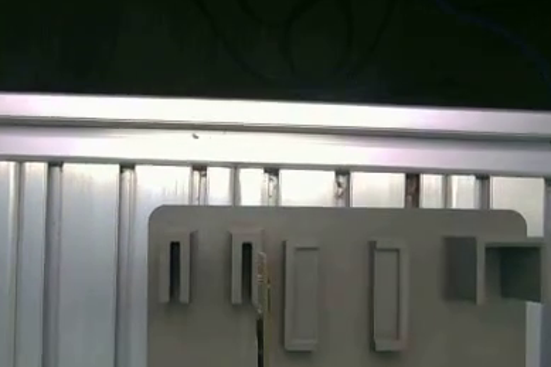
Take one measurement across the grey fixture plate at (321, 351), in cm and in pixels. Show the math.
True span ≈ 20.6 cm
Edge pixels: (148, 349), (524, 354)
Span in pixels = √((524 - 148)² + (354 - 349)²) = 376 px
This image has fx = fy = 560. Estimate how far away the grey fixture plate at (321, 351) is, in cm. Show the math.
Depth = focal length × true span / span in pixels = 560 × 20.6 / 376 = 30.7 cm
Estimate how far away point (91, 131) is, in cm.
31.1
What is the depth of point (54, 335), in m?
0.31
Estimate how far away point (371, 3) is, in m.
1.14
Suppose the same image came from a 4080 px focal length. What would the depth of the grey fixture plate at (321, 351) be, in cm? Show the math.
Depth = focal length × true span / span in pixels = 4080 × 20.6 / 376 = 223.5 cm
